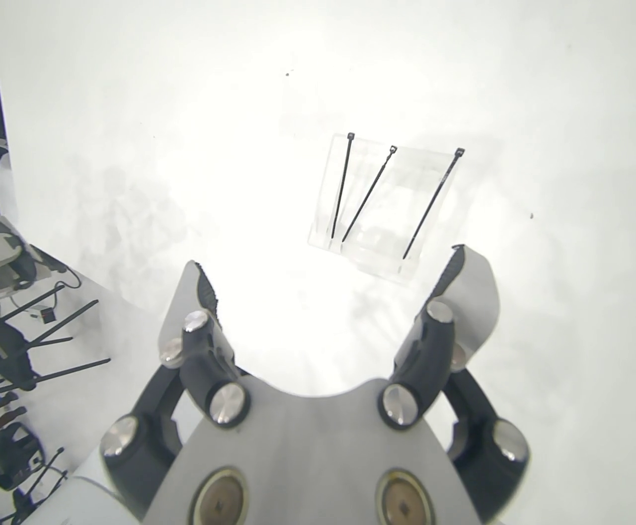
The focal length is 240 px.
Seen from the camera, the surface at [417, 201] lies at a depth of 0.199 m.
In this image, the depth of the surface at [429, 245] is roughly 0.204 m.
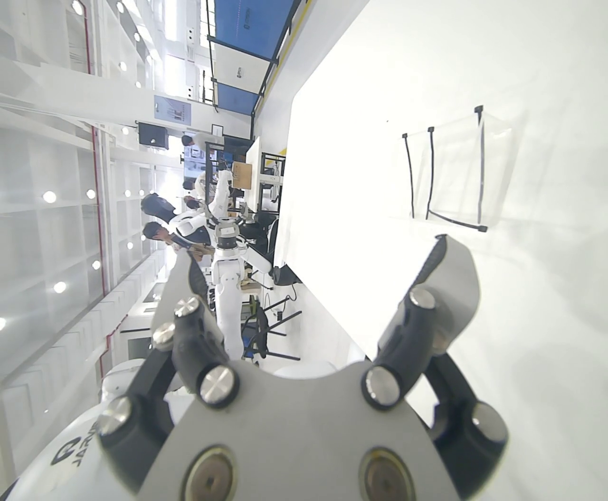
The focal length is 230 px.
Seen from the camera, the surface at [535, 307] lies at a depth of 0.166 m.
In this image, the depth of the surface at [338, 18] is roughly 1.669 m.
